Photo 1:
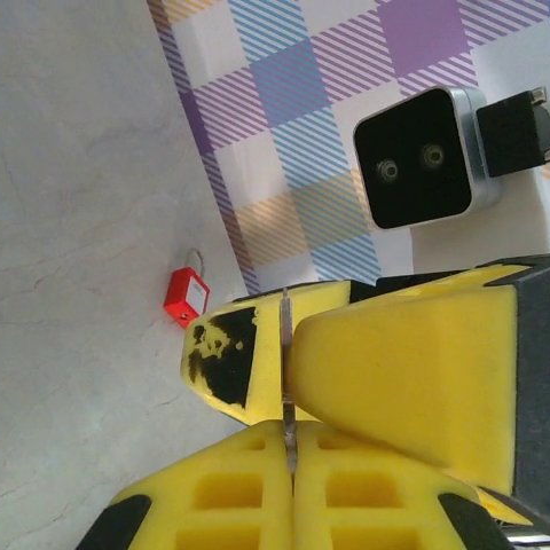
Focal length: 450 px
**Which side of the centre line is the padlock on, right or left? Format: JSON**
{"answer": "left"}

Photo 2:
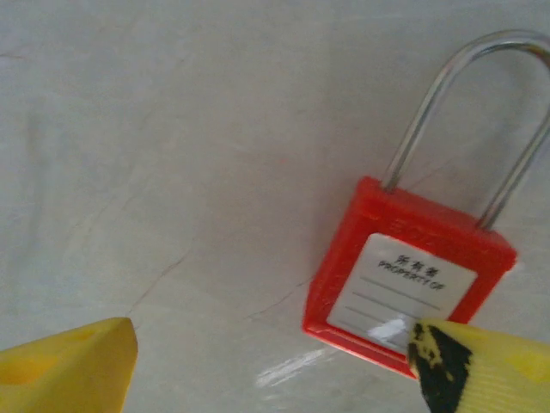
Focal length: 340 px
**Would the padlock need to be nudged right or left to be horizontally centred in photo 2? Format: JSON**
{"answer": "left"}

